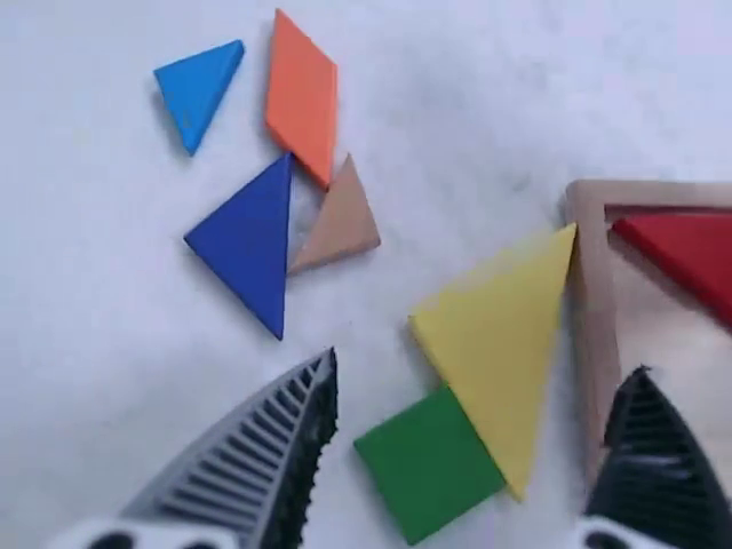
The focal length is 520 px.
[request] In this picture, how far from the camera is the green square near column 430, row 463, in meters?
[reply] 0.164
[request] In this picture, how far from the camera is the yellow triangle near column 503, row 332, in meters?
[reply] 0.177
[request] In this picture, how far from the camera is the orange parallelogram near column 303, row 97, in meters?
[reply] 0.185
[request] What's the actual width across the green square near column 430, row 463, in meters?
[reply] 0.036
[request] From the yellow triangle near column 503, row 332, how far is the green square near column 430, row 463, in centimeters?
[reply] 5.0
